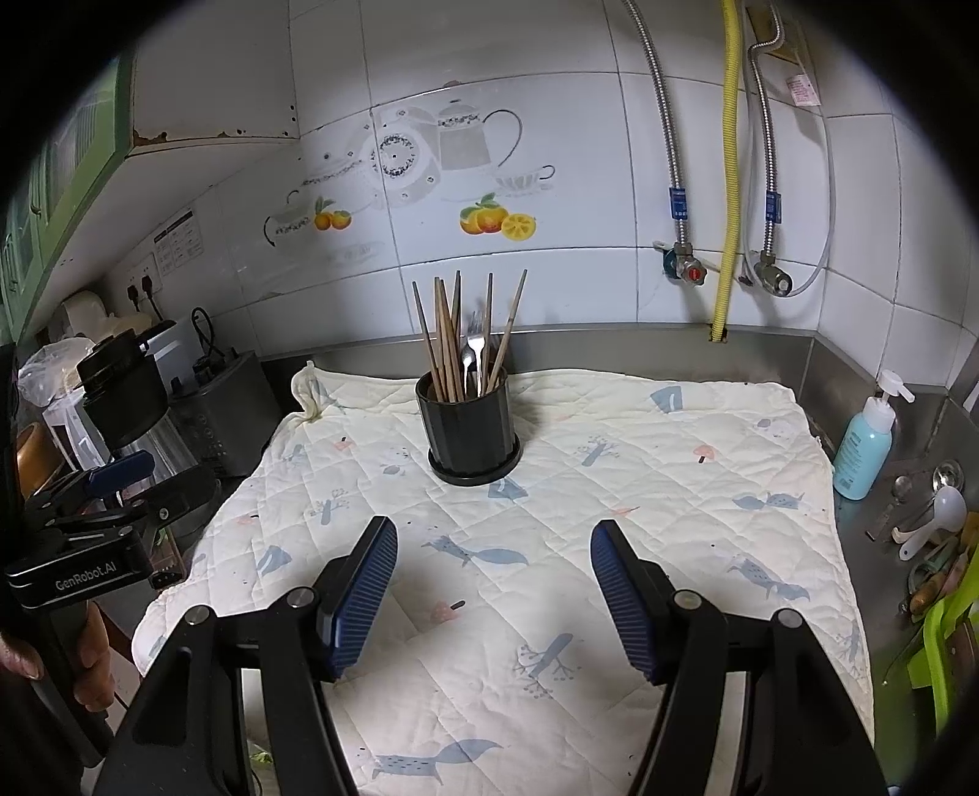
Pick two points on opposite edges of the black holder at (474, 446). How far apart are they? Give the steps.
True size ≈ 9.6 cm
Edge pixels: (426, 434), (511, 418)
Size in the image = √((511 − 426)² + (434 − 418)²) = 86 px
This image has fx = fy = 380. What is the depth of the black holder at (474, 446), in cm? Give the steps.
Depth = focal length × true size / size in the image = 380 × 9.6 / 86 = 42.4 cm
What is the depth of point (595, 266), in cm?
45.8
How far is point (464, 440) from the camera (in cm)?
39.8
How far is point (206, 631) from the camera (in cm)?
5.7
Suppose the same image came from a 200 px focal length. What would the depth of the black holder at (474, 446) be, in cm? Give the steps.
Depth = focal length × true size / size in the image = 200 × 9.6 / 86 = 22.3 cm
